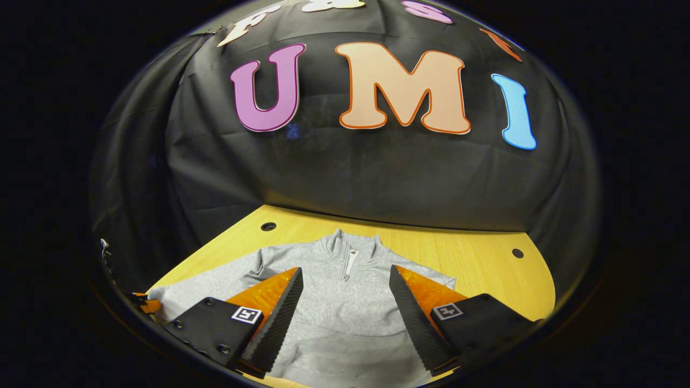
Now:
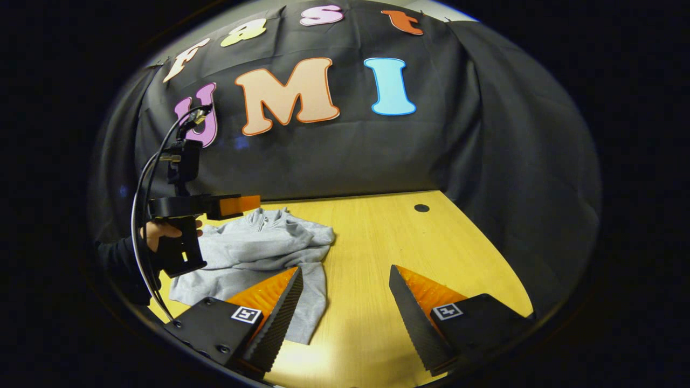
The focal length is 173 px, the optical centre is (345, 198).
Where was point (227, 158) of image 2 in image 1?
[300, 153]
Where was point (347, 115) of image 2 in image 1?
[476, 134]
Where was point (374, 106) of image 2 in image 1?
[504, 132]
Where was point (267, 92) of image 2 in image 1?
[384, 75]
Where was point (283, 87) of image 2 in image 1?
[408, 74]
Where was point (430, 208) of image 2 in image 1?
[524, 254]
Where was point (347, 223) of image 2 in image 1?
[463, 271]
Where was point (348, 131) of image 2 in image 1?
[475, 154]
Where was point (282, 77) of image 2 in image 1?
[404, 61]
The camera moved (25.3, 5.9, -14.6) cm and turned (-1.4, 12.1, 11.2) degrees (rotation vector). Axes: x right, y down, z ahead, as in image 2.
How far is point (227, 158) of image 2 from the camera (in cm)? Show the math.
Match in image 1: (300, 153)
Lens distortion: too large to triangulate
Estimated depth: about 60.6 cm
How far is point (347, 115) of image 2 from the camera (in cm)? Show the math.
Match in image 1: (476, 134)
Lens distortion: too large to triangulate
Estimated depth: about 56.6 cm
